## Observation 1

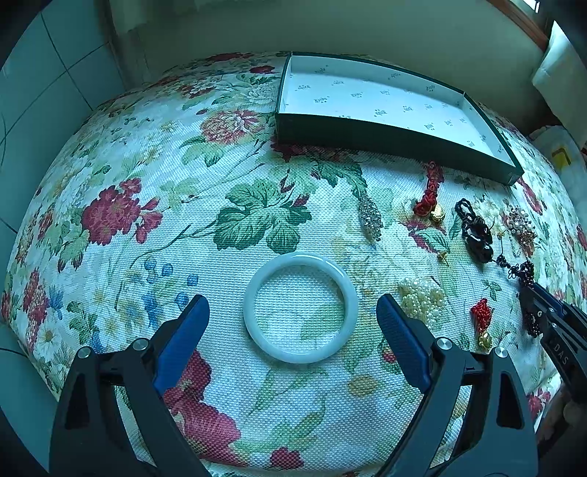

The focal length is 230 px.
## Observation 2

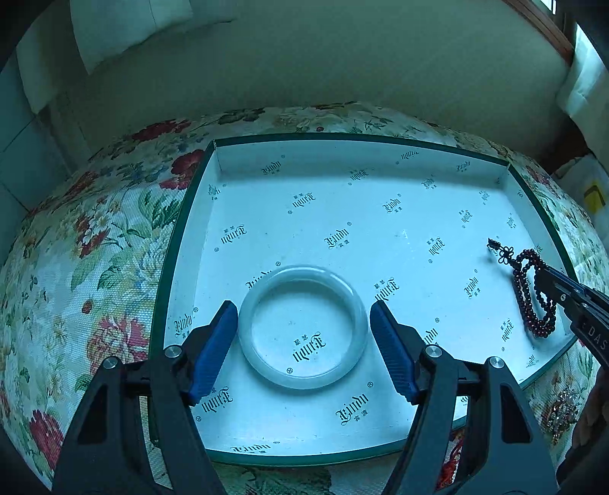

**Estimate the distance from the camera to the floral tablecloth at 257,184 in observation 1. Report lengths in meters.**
0.181

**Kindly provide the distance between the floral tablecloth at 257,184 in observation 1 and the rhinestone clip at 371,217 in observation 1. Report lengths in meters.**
0.093

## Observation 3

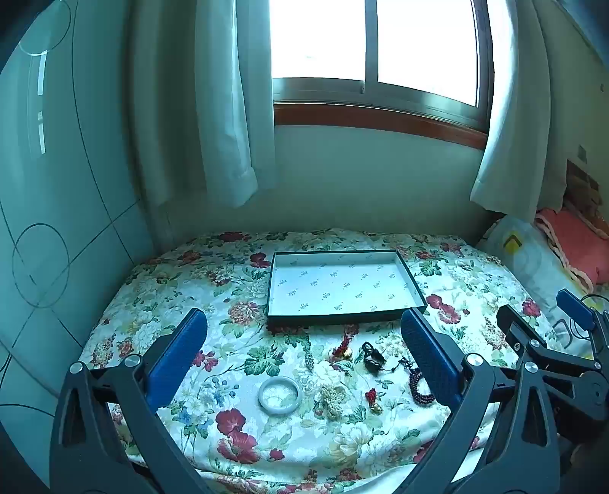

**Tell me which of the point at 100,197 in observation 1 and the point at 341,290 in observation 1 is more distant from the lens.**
point at 100,197 in observation 1

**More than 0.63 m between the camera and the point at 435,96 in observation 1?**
No

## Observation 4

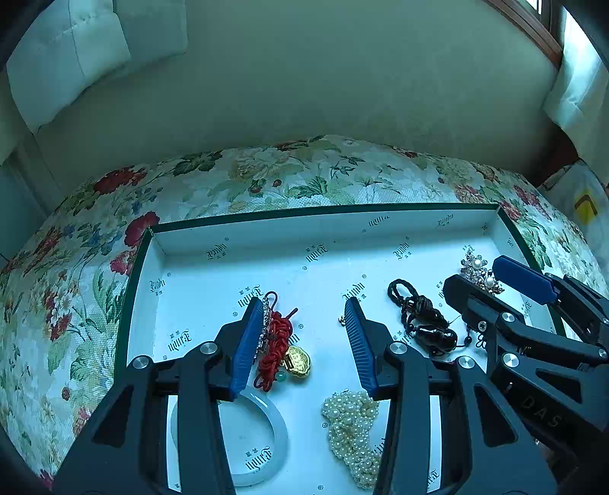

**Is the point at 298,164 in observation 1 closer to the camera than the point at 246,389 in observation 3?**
Yes

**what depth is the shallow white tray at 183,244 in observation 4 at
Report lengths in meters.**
0.160

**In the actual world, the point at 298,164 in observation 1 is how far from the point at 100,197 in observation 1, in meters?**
0.213

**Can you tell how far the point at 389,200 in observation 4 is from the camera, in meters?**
0.226

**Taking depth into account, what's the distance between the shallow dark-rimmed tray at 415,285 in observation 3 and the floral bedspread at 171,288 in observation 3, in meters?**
0.593

